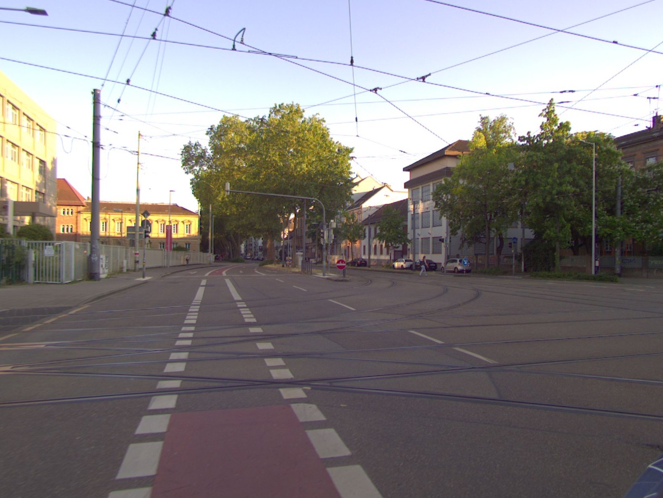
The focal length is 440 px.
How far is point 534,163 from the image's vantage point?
41.5 metres

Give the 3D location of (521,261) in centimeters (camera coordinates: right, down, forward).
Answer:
(1971, 123, 4657)

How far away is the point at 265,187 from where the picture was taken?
4137 centimetres

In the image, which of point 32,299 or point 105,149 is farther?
point 105,149

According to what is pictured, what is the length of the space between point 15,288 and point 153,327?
1348cm

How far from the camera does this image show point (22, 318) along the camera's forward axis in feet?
34.1

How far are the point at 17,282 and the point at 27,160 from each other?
5068 centimetres

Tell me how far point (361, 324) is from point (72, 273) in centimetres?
1746

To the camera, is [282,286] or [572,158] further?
[572,158]

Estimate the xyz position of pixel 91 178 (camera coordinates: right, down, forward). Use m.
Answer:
(-12.79, -3.60, 22.92)

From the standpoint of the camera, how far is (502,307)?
13585mm

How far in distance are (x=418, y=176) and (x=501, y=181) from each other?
26.4 m

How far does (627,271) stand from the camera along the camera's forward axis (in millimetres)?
37419

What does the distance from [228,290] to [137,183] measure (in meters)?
20.7

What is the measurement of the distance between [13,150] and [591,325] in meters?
65.2

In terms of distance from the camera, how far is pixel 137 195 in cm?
3522

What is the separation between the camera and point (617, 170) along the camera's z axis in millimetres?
34937

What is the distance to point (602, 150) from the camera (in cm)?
3513

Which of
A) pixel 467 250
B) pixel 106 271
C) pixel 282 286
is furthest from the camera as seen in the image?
pixel 467 250

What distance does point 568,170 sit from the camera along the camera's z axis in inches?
1391

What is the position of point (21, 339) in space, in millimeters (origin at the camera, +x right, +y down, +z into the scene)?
(-5593, 1570, 7660)

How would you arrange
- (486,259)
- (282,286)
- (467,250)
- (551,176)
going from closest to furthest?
1. (282,286)
2. (551,176)
3. (486,259)
4. (467,250)

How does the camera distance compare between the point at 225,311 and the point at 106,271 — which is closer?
the point at 225,311
